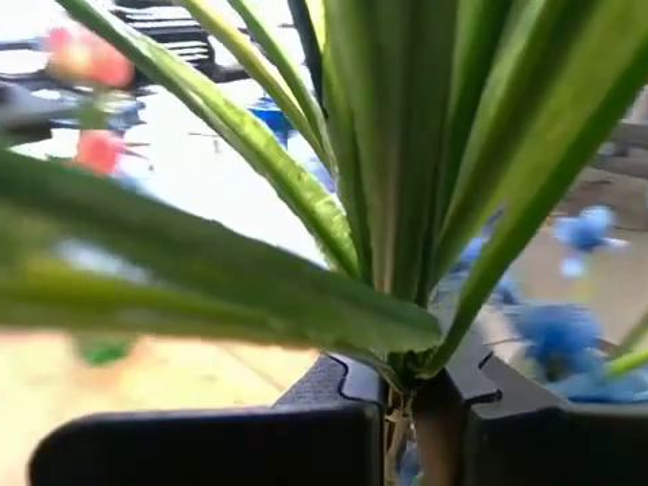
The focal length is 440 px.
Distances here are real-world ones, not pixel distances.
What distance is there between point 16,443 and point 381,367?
0.481 metres

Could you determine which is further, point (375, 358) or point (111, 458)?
point (375, 358)

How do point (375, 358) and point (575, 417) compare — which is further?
point (375, 358)

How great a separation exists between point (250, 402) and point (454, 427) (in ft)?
1.377

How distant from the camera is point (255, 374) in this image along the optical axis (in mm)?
484

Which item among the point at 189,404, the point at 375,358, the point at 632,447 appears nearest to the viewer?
the point at 632,447

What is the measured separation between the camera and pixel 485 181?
0.071 metres

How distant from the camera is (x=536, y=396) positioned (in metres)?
0.059

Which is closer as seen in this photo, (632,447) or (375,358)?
(632,447)

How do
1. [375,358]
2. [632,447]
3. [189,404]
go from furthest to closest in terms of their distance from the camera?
[189,404], [375,358], [632,447]

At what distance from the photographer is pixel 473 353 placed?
74mm

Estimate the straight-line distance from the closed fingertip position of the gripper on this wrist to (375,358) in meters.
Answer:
0.041

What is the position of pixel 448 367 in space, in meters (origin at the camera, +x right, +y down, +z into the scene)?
(0.020, 0.020, 0.070)

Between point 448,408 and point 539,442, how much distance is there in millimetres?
27

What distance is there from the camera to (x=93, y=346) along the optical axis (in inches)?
20.86

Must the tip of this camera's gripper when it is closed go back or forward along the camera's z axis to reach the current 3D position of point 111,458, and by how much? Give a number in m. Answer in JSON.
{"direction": "back", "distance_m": 0.071}

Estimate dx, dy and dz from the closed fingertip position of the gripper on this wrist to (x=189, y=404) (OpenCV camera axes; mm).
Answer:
(-154, 143, 345)

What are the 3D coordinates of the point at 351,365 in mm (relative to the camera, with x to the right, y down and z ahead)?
(5, 20, 72)

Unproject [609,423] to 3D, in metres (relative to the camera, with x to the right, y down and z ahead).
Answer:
(0.023, 0.015, 0.033)

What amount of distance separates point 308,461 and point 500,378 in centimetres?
4.1

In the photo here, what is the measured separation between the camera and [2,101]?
982 millimetres

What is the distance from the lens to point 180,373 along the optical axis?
1.610 ft

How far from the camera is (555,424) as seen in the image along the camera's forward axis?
0.036 m

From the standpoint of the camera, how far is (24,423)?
440 millimetres

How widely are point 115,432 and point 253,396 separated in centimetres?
44.8
